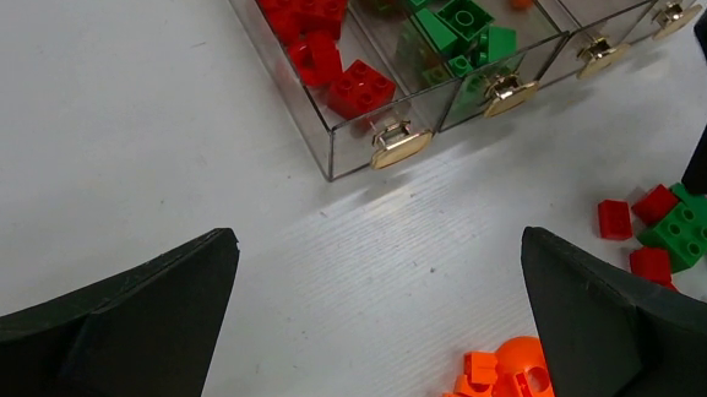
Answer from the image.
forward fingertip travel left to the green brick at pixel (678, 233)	8.0 centimeters
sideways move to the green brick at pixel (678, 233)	18.2 centimeters to the right
